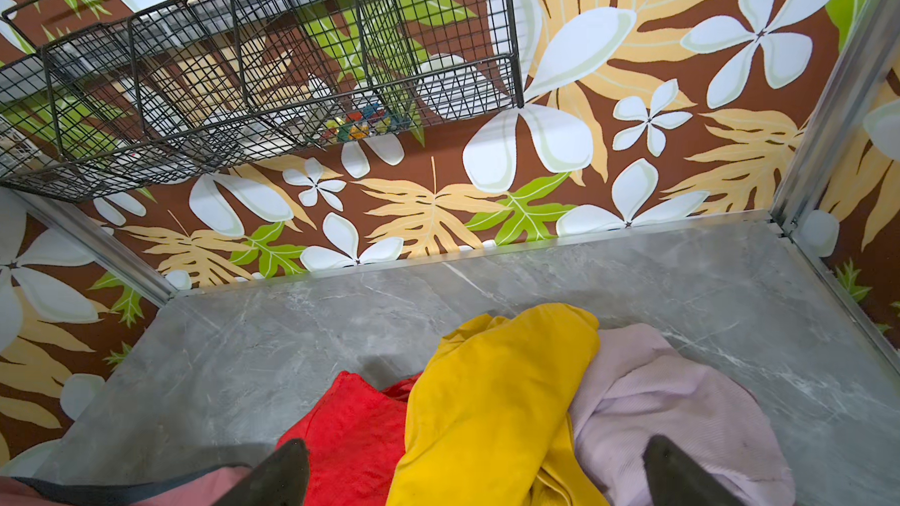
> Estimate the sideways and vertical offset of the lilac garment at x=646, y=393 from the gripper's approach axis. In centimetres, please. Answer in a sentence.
It's 14.9 cm right and 13.4 cm down in the gripper's frame.
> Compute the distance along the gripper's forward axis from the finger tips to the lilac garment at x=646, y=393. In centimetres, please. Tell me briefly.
14.7 cm.
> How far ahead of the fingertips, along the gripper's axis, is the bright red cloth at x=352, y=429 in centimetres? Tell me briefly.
Approx. 19.3 cm.
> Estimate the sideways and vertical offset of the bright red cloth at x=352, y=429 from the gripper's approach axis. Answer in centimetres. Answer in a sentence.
It's 13.0 cm left and 23.0 cm down in the gripper's frame.
